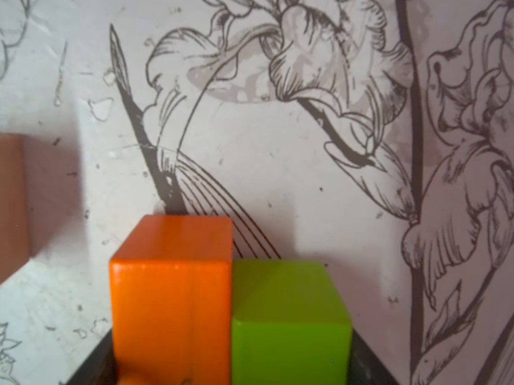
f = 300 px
### Interpolating halfway from the green block at pixel 292,331 toward the orange block at pixel 170,268, is the new point to the right or left of where you started?
Left

### In a mirror-image copy of the picture, is the orange block at pixel 170,268 farther left than the green block at pixel 292,331?
No

